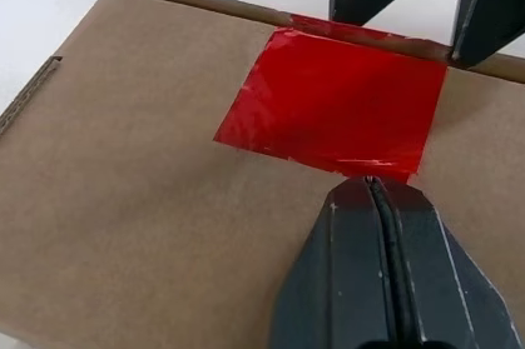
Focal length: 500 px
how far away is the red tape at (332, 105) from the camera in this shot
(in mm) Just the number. 118
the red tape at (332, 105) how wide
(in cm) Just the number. 5
